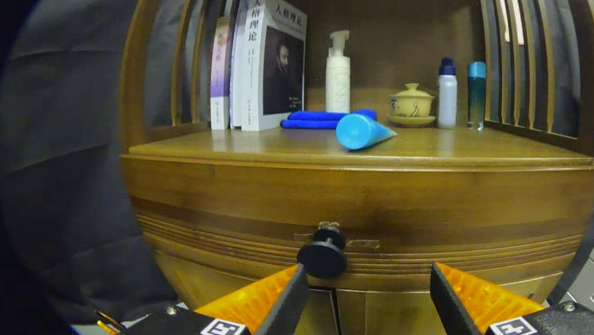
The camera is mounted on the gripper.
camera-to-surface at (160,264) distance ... 31.4 cm
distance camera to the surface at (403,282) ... 19.8 cm
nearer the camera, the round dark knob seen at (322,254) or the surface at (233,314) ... the surface at (233,314)
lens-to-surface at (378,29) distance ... 46.2 cm
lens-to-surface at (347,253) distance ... 20.5 cm
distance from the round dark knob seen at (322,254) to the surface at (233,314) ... 9.2 cm
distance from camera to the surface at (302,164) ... 20.3 cm
